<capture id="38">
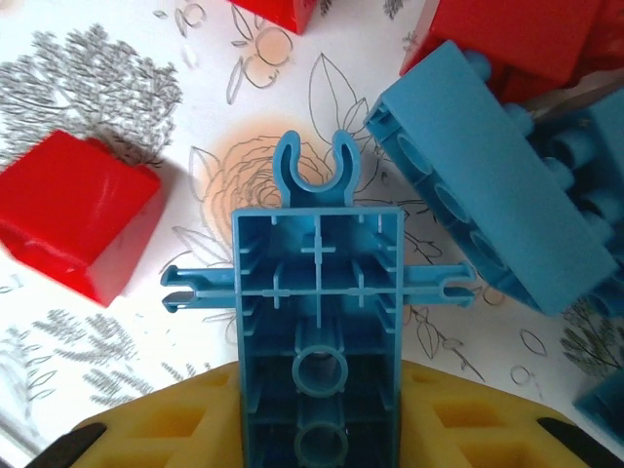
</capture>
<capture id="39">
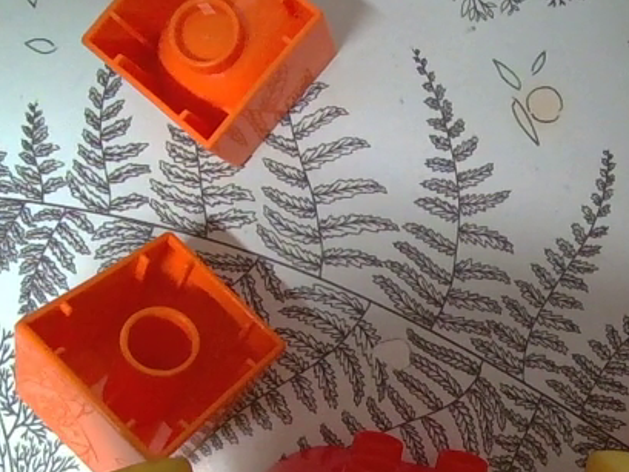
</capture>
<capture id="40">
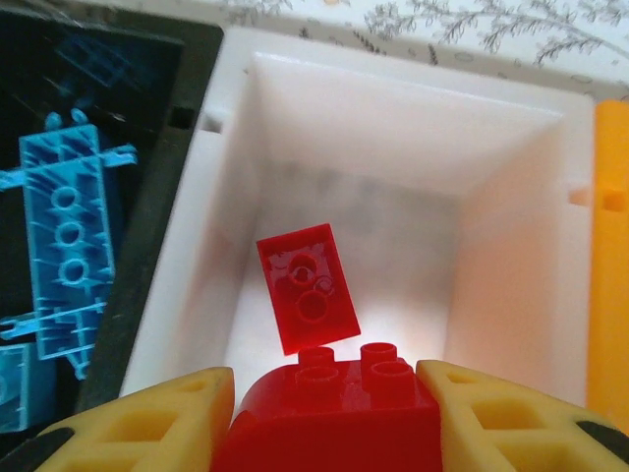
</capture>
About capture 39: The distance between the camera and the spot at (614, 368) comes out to 111 millimeters.
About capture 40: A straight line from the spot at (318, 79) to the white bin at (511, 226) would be 86 millimeters long.
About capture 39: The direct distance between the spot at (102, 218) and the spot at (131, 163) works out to 13 millimeters.
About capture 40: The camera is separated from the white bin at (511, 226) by 139 millimeters.
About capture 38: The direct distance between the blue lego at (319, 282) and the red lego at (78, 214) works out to 64 millimeters.
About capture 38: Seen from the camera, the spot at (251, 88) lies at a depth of 111 millimeters.
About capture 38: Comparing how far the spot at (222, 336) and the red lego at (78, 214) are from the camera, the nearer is the red lego at (78, 214).
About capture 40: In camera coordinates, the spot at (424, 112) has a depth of 133 millimeters.
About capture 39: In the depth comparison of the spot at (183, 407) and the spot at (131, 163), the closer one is the spot at (183, 407).
